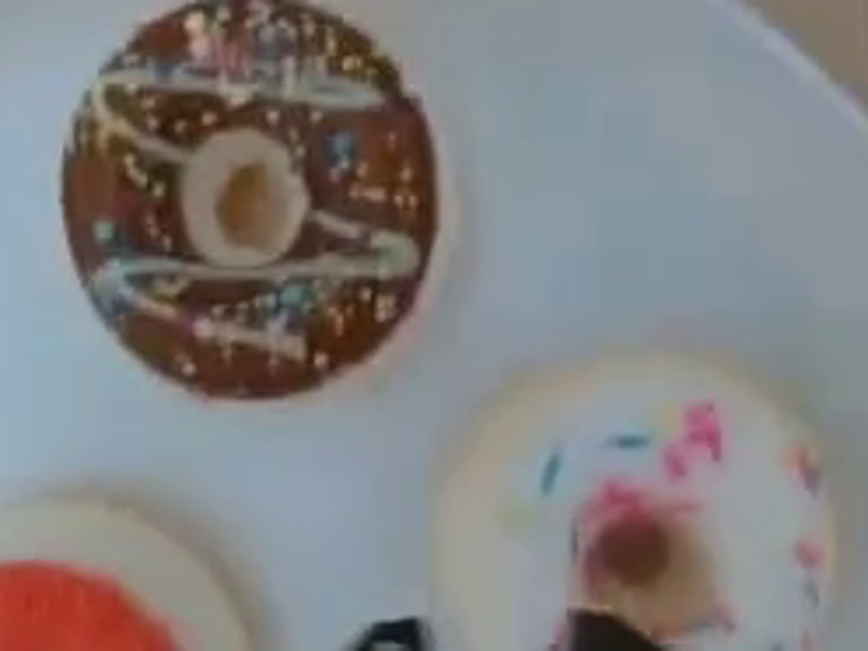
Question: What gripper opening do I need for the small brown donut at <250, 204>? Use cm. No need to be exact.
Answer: 5

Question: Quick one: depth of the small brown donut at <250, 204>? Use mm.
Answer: 137

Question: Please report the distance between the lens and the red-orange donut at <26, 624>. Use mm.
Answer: 147

